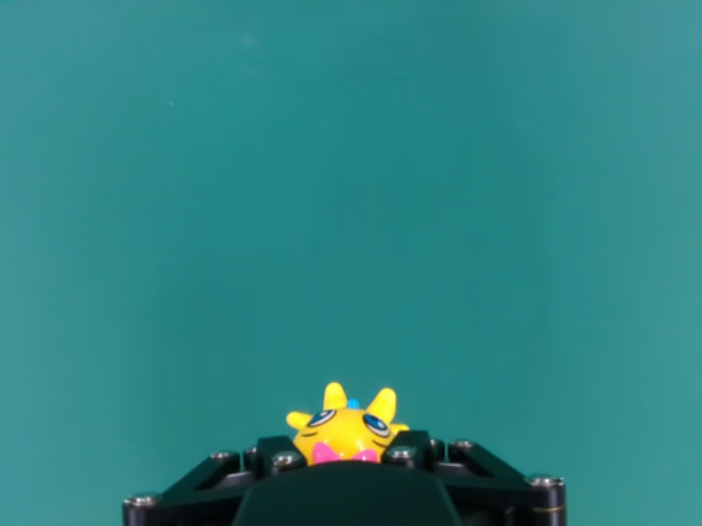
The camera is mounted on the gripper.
Could you estimate how far the surface at (677, 279) is from the camera?
Close to 390mm.
The surface at (326, 333) is how far from the surface at (575, 354)?
Around 148mm, point to point.
Can you tell how far the surface at (575, 354) is from the camera?
It's 390mm away.
what is distance between the surface at (470, 174) and the surface at (677, 279)
roughly 136mm
Measure how far the surface at (34, 493) and the surface at (24, 490) are from each other.
Around 7mm, point to point.
What's the z-distance of the surface at (470, 174) from the camera?
It's 401mm away.
The surface at (24, 490) is how far from the camera?
Its depth is about 405mm.
